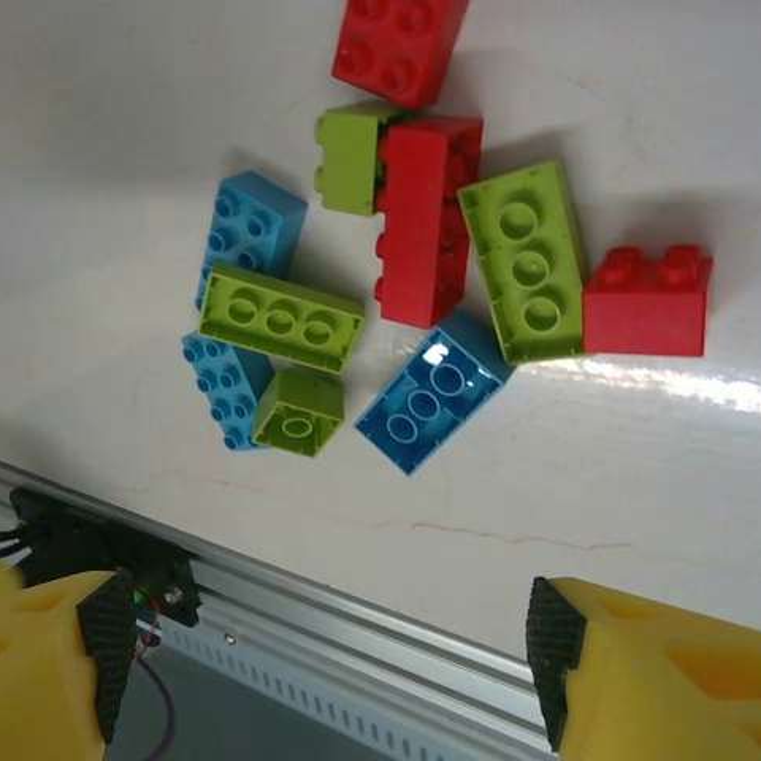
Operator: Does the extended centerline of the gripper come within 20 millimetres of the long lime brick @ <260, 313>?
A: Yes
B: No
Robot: B
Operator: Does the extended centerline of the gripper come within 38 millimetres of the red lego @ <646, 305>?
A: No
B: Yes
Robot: A
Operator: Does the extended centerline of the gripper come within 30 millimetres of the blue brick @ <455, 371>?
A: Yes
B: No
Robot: B
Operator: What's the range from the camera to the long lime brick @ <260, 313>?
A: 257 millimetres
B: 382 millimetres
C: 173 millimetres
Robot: A
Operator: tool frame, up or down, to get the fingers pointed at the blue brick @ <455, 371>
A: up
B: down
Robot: B
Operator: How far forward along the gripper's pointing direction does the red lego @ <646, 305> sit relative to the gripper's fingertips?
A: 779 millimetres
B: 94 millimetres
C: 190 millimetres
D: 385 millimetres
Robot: B
